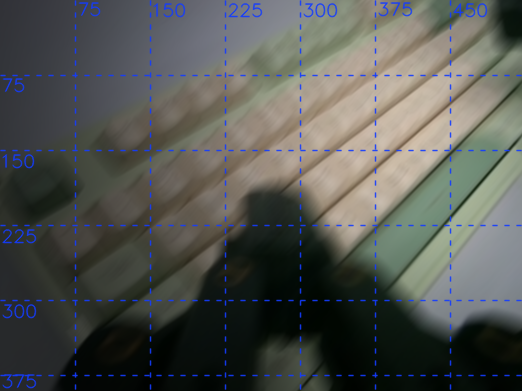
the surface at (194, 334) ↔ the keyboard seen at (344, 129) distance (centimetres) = 13.5
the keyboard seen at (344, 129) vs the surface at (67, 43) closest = keyboard seen at (344, 129)
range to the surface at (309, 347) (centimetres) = 11.2
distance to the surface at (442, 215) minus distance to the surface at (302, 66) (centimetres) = -3.6
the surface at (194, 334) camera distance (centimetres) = 5.4
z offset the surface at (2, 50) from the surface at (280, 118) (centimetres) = 4.4
